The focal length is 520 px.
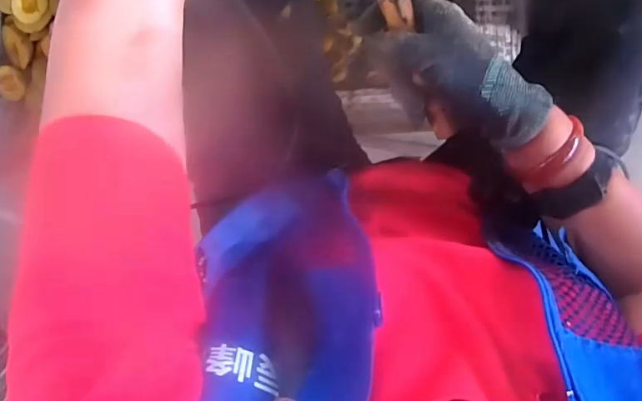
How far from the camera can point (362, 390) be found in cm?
21.8

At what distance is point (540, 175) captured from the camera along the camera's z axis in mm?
362

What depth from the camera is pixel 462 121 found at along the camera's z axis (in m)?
0.37

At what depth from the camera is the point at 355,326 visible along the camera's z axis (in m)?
0.24

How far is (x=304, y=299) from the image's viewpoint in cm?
25.0

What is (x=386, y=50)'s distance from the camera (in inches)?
13.67

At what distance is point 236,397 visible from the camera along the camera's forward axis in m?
0.20

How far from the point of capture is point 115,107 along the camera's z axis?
258mm

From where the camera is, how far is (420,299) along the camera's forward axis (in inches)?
11.57
